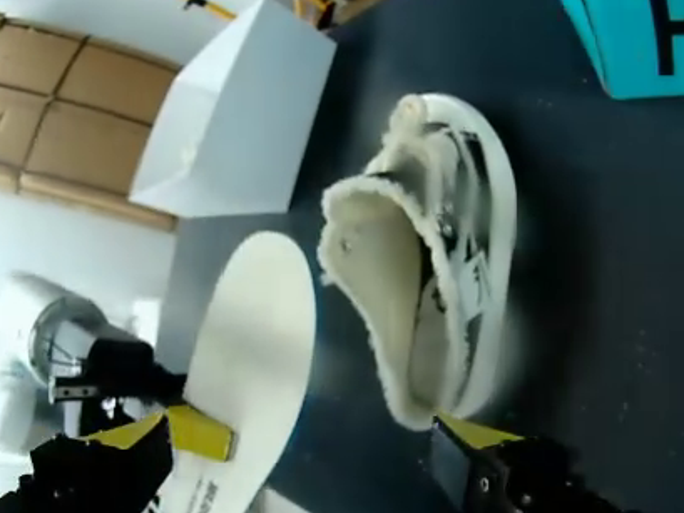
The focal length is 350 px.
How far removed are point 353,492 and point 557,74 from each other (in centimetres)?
41.4

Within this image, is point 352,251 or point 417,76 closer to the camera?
point 352,251

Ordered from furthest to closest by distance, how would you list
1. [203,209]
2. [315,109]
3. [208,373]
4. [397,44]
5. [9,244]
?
[9,244], [203,209], [315,109], [397,44], [208,373]

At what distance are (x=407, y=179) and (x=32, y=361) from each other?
0.33 m

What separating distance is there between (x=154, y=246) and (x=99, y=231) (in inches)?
10.55

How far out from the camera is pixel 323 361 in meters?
0.34

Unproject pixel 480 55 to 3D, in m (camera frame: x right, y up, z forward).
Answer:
(0.145, 0.207, 0.301)

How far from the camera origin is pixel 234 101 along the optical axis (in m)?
0.38

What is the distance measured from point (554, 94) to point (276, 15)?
0.37 metres

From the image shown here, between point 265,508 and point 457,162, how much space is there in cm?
170.3

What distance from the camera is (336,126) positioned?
0.43 metres

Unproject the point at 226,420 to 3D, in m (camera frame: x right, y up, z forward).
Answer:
(-0.065, -0.093, 0.179)

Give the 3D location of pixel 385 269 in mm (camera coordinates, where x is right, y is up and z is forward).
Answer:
(30, -9, 242)

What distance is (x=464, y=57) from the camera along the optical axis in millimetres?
315

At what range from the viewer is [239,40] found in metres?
0.50

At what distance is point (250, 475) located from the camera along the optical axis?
15.3 centimetres

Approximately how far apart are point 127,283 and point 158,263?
16.7 cm

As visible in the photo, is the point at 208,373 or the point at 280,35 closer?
the point at 208,373

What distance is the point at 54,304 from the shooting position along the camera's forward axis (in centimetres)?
22.9

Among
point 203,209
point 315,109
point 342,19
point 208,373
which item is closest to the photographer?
point 208,373

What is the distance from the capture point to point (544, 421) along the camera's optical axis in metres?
0.19

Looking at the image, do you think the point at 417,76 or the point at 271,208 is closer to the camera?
the point at 417,76

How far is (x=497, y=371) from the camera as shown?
0.736ft
